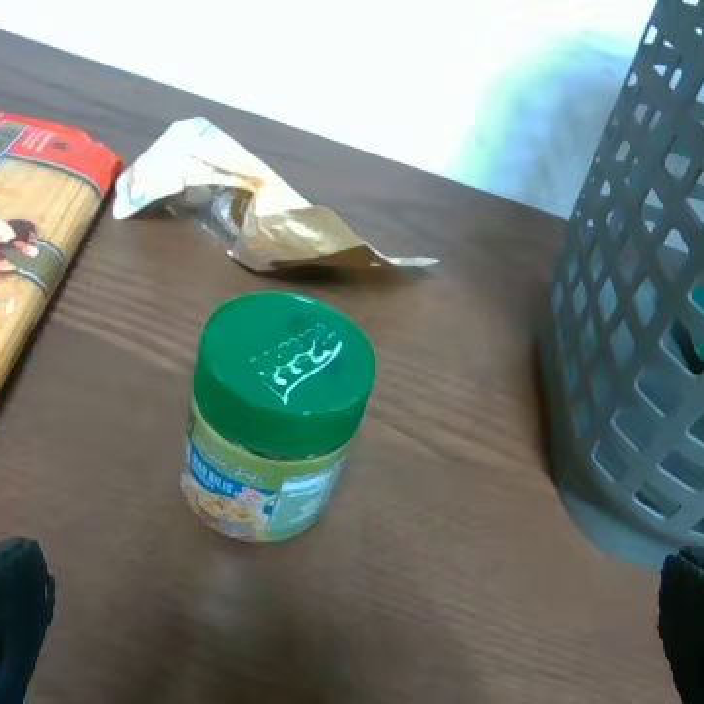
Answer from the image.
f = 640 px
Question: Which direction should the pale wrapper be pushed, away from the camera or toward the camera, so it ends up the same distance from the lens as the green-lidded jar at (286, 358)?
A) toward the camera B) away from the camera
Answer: A

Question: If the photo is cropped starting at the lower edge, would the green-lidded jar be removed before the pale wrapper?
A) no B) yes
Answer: B

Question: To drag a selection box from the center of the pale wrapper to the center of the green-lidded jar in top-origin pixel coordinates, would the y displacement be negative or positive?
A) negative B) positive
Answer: B

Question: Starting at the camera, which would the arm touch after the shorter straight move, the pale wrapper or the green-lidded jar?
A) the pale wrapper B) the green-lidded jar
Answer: B

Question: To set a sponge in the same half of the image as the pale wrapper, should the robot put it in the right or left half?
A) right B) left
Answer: B

